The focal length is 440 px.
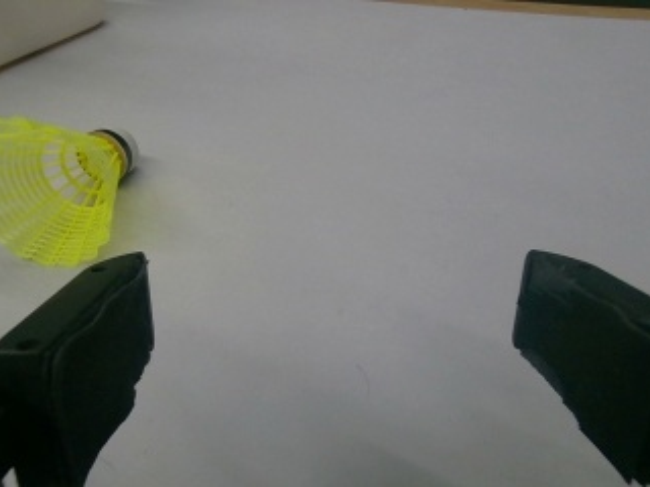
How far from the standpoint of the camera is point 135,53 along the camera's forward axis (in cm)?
36.3

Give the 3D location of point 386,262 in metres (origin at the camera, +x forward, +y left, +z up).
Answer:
(0.181, -0.025, -0.008)

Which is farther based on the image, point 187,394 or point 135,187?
point 135,187

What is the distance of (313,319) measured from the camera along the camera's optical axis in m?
0.161

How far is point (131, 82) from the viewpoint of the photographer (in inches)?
12.64

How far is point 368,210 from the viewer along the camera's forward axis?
205 millimetres

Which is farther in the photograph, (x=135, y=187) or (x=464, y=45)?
(x=464, y=45)

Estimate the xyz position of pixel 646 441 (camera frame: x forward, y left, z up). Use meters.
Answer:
(0.066, -0.046, -0.028)

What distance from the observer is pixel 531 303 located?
92 mm

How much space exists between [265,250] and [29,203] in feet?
0.356

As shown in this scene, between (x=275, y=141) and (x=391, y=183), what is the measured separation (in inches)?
2.98

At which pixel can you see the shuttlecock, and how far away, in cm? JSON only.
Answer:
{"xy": [43, 199], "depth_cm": 19.4}

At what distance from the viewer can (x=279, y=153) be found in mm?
243

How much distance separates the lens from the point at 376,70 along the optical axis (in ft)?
1.034

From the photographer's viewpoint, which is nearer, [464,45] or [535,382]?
[535,382]

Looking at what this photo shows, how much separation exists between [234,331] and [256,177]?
0.313 feet

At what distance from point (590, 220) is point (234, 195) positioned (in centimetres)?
15.9

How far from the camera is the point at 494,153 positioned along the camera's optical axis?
0.768 ft
